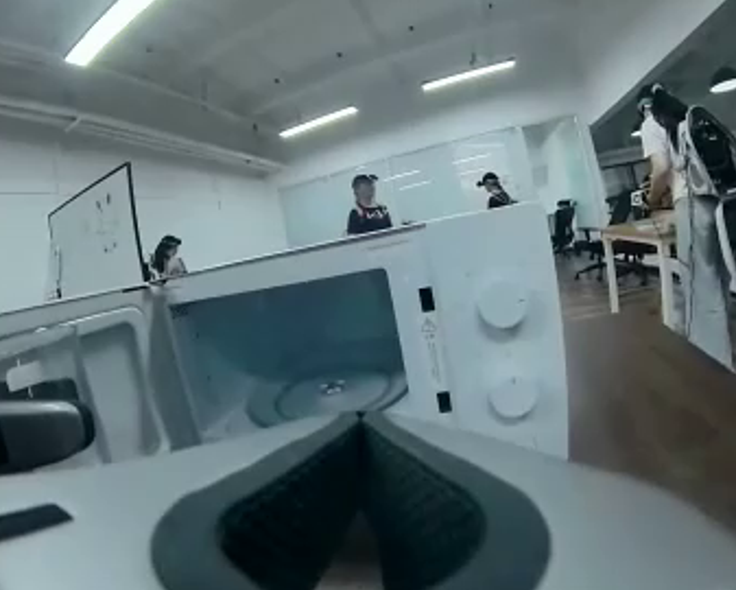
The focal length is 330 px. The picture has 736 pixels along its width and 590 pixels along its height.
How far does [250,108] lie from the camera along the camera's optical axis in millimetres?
4695

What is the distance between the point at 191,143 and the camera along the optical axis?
3.840 m

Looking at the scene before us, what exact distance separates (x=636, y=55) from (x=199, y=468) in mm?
4542

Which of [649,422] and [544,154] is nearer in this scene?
[649,422]

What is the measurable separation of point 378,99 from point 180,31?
3.389 meters

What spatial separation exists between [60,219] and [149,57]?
8.755ft

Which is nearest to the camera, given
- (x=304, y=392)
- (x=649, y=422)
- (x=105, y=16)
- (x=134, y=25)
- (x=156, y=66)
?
(x=649, y=422)

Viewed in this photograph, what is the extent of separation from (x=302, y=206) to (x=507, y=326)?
19.436 ft

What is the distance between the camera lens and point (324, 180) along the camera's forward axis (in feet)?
18.354

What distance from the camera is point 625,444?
0.279m

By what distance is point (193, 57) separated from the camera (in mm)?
3236

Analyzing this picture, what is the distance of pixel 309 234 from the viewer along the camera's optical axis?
19.110 ft

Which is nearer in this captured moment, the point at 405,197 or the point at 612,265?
the point at 612,265

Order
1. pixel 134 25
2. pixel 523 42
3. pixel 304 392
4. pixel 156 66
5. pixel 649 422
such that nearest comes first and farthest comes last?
1. pixel 649 422
2. pixel 304 392
3. pixel 134 25
4. pixel 156 66
5. pixel 523 42

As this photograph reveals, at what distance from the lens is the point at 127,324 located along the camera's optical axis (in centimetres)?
32.9

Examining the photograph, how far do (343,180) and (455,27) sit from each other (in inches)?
119.02

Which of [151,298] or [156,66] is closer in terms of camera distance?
[151,298]

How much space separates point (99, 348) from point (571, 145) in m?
5.986

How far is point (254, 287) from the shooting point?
337 millimetres

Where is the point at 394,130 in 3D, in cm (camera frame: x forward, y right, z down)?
(512.4, 45.5, -277.9)

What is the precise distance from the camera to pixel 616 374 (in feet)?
1.331

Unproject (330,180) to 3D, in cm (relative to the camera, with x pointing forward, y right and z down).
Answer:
(555.8, -65.8, -202.2)

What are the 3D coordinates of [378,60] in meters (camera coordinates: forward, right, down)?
(4.152, 0.176, -3.467)
